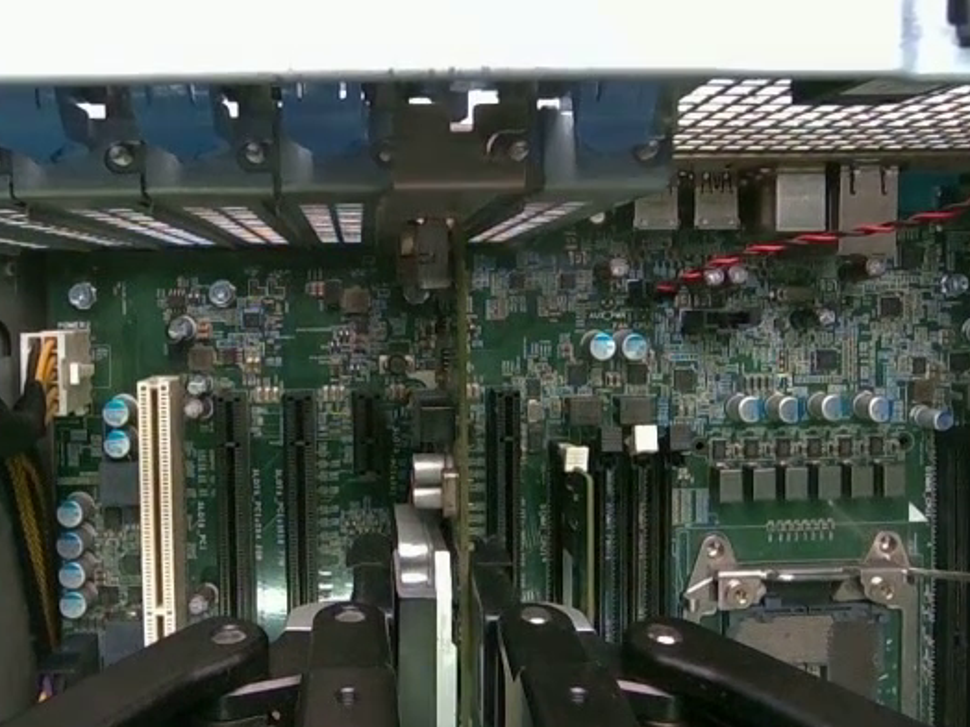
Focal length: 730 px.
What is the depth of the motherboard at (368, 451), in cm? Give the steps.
True size ~ 28.0 cm
Edges: (54, 439), (935, 474)
Apparent size = sqrt((935 - 54)**2 + (474 - 439)**2) = 882 px
Depth = focal length * true size / apparent size = 730 * 28.0 / 882 = 23.2 cm
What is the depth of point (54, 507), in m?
0.221
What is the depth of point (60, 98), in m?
0.100
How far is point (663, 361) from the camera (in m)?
0.229
